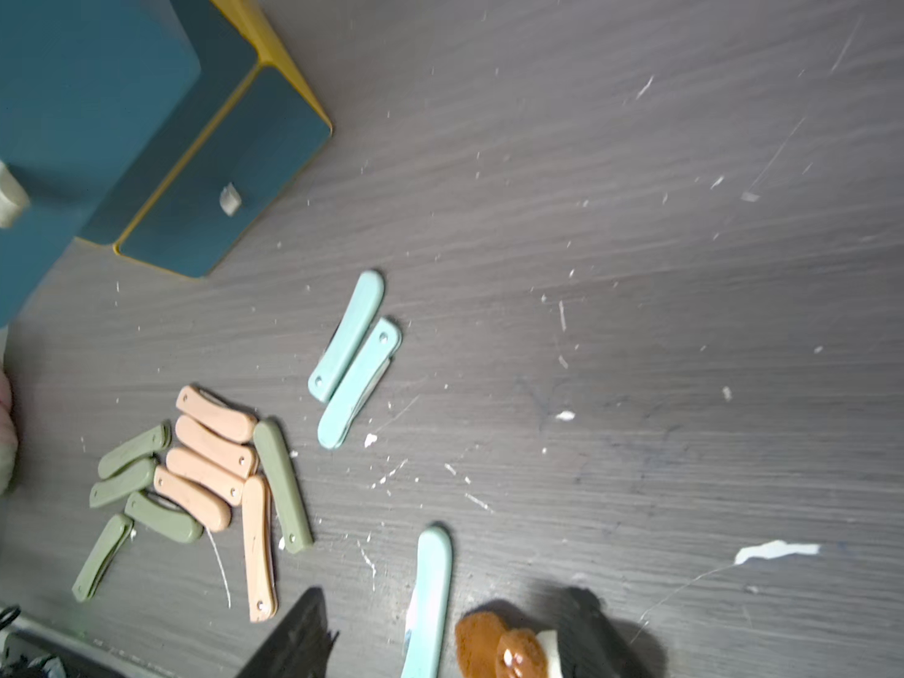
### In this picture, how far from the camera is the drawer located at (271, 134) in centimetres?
About 31.4 centimetres.

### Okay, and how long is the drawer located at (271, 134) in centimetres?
I'd put the drawer located at (271, 134) at 17.8 centimetres.

